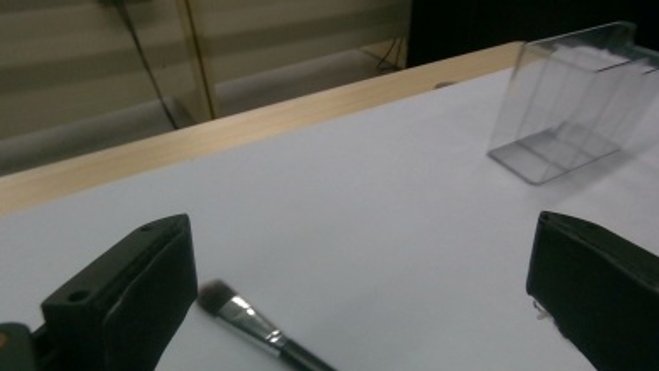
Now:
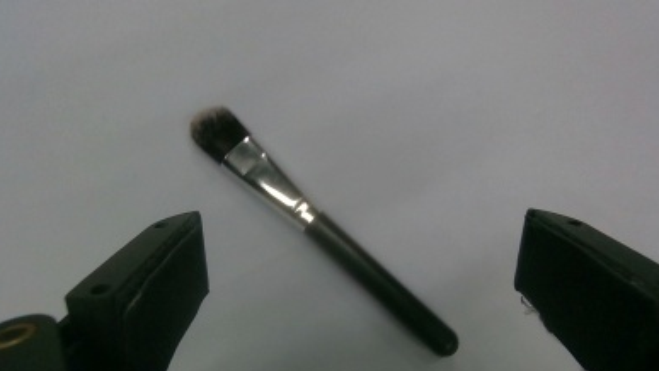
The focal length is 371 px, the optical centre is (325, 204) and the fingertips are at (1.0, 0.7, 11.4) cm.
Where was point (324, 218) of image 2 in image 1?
[294, 343]
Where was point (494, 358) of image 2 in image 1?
out of view
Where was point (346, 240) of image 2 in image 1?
[314, 363]
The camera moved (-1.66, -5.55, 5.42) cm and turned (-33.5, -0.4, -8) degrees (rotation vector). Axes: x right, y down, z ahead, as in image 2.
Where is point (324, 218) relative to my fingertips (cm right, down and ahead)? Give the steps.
Same point in image 1: (294, 343)
Lens distortion: small
With the camera's turn undone = (294, 343) rotated by (33.5, 0.4, 8) degrees = (295, 114)
Shift in y = 114 - 218 = -104 px
Pixels from centre = 114 - 204 = -90 px
Depth = (focal length * move down - pixels from centre * move ahead) / shift = (371 * (-5.55) - (-90) * 5.42) / (-104) = (-2059.05 - (-487.8)) / (-104) = -1571.25 / (-104) = 15.1 cm
Right of the camera = (x - centre x) * depth / focal length = (324 - 325) * 15.1 / 371 = 0.0 cm
Down from the camera = (y - centre y) * depth / focal length = (218 - 204) * 15.1 / 371 = 0.6 cm
From the fingertips = (right, down, depth) - fingertips = (0.0, 0.6, 15.1) - (1.0, 0.7, 11.4) = (-1.0, -0.1, 3.7) cm
Is that point where the fingertips would close? no
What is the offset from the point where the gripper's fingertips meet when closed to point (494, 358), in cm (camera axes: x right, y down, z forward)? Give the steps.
Same point in image 1: out of view, so can't triangulate
Estimated depth ≈ 15.1 cm
Right of the camera = (x - centre x) * depth / focal length = (494 - 325) * 15.1 / 371 = 6.9 cm
Down from the camera = (y - centre y) * depth / focal length = (358 - 204) * 15.1 / 371 = 6.3 cm
From the fingertips = (right, down, depth) - fingertips = (6.9, 6.3, 15.1) - (1.0, 0.7, 11.4) = (5.9, 5.6, 3.7) cm
Is that point where the fingertips would close? no
